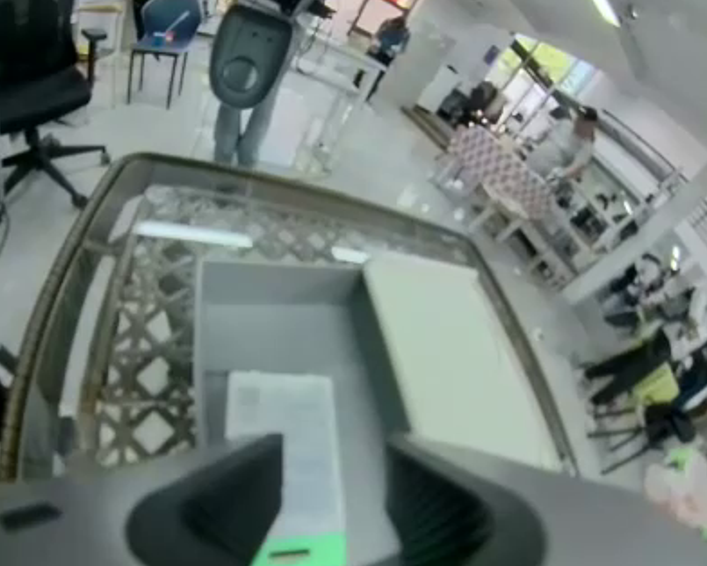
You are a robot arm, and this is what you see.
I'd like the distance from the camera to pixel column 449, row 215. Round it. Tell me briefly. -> Pixel column 449, row 215 is at a depth of 276 centimetres.
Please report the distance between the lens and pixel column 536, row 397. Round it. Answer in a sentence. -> Looking through the camera, pixel column 536, row 397 is about 40 centimetres away.
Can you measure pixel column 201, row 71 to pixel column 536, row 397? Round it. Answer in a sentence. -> In the real scene, pixel column 201, row 71 and pixel column 536, row 397 are separated by 426 centimetres, point to point.
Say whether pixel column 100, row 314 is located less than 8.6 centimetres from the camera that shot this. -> No
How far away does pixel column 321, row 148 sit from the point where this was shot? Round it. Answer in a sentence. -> From the viewpoint of this photo, pixel column 321, row 148 is 222 centimetres away.
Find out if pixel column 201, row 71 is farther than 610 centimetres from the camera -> No
